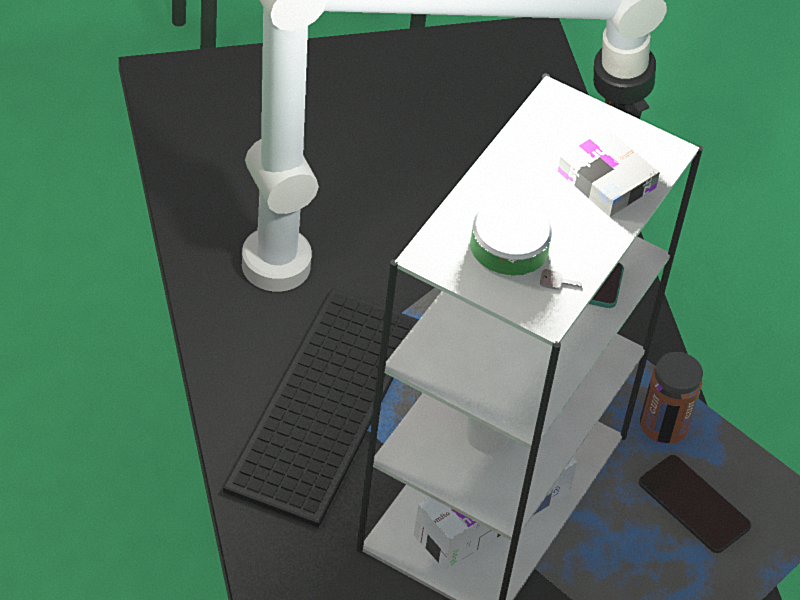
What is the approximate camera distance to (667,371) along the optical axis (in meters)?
2.874

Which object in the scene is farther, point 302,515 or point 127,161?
point 127,161

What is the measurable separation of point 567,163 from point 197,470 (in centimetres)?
150.5

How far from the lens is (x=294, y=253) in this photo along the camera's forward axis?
10.010 feet

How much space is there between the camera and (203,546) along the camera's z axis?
3.717m

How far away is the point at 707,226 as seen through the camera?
426.1 cm

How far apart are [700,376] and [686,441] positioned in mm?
122

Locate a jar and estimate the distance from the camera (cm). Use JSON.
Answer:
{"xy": [671, 398], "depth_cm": 287.3}

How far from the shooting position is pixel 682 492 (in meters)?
2.895

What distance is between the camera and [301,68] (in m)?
2.777

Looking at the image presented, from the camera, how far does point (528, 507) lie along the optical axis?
8.673ft

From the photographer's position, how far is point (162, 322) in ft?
13.153

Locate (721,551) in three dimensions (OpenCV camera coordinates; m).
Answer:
(0.403, 0.315, 2.848)

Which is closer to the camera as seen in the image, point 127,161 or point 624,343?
point 624,343

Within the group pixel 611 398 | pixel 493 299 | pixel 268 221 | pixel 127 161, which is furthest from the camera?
pixel 127 161

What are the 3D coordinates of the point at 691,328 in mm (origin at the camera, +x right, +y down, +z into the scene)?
(526, 51, 4099)

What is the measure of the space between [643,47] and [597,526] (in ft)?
2.116

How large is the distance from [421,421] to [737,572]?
1.502ft

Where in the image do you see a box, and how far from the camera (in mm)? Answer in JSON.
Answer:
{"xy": [608, 172], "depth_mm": 2462}
